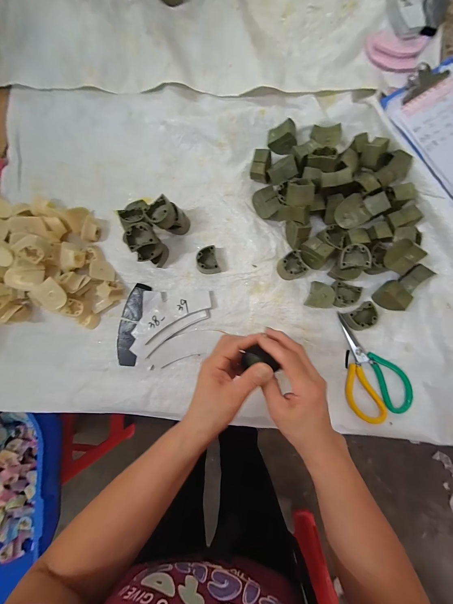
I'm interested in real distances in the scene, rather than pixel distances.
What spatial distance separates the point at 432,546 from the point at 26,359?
1675 millimetres

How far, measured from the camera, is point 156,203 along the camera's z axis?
39.4cm

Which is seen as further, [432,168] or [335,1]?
[335,1]

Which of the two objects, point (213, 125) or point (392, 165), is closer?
point (392, 165)

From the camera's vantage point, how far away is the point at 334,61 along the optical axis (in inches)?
17.52

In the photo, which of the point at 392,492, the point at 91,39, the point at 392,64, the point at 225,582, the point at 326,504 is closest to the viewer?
the point at 225,582

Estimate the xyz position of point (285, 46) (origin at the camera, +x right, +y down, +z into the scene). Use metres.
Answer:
(0.111, -0.482, 0.449)

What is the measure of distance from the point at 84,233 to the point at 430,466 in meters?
1.549

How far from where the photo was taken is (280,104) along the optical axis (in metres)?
0.443

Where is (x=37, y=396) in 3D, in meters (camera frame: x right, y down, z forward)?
(-0.368, 0.184, 0.461)

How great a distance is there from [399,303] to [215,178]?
393mm

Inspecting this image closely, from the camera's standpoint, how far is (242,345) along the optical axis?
298mm

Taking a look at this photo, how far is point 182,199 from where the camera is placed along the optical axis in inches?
17.78

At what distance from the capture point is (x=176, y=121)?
17.75 inches

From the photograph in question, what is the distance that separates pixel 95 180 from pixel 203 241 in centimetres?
24.4

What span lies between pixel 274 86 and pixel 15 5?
577 millimetres

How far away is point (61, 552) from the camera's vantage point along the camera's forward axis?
233 mm

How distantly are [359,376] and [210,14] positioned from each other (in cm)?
74.2

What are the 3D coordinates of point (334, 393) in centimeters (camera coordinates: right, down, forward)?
(19.2, 16.3, 42.2)

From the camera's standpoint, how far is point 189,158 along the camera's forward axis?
1.492 ft

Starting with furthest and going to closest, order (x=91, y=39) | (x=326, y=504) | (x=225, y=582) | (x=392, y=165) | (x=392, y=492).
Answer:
(x=392, y=492) > (x=91, y=39) > (x=392, y=165) > (x=326, y=504) > (x=225, y=582)

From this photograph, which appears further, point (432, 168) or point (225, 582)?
point (432, 168)

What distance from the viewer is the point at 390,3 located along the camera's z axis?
1.438ft
